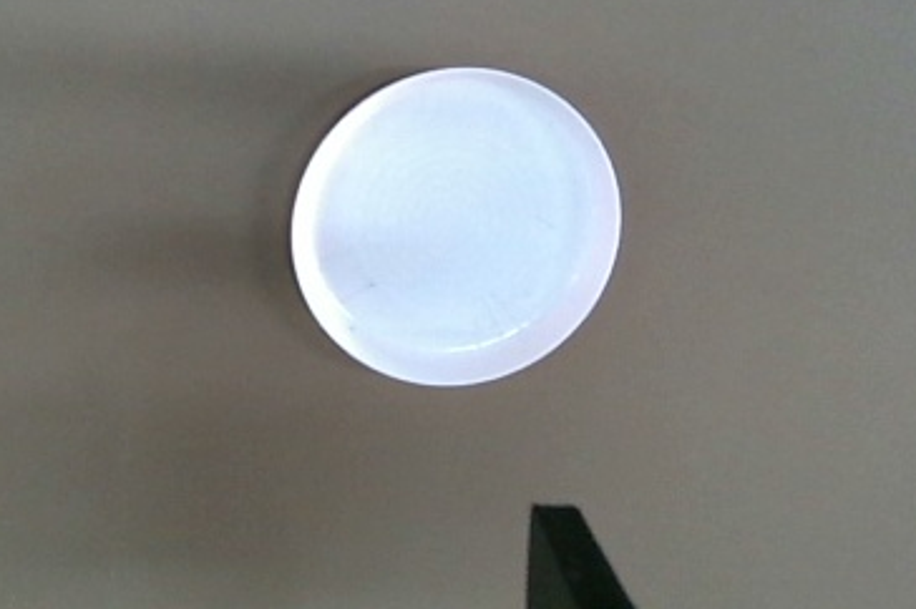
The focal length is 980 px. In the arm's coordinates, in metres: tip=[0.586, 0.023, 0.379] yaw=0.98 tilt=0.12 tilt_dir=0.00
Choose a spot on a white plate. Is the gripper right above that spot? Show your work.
White plate: at (456, 212)
Going straight down, the gripper lands at: (241, 132)
Gap right in the image ≈ 0.120 m
Gap up in the image ≈ -0.048 m
Image right, in the arm's axes = (cos(yaw), sin(yaw)) = (cos(0.98), sin(0.98)) = (0.557, 0.830)
Image up, in the arm's axes = (-sin(yaw), cos(yaw)) = (-0.830, 0.557)
Move = gap right × image right + gap up × image up = 0.120 × (0.557, 0.830) + (-0.048) × (-0.830, 0.557) = (0.107, 0.073) m
New position = tip + move = (0.586, 0.023) + (0.107, 0.073) = (0.693, 0.096) m
Length of the move = √(0.107² + 0.073²) = 0.130 m
Lined up (within 0.02 m)? 0.130 ≥ 0.02, so no
